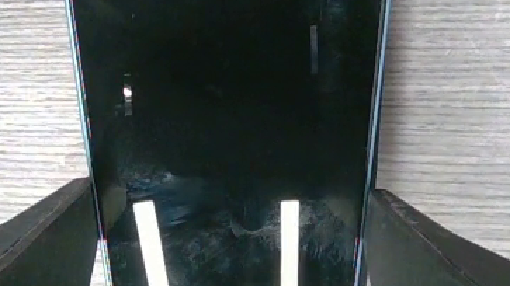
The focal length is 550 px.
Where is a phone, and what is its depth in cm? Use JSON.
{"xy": [228, 30], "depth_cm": 13.0}
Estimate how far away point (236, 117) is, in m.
0.138
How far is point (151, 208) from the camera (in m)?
0.148
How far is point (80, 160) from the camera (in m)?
0.179
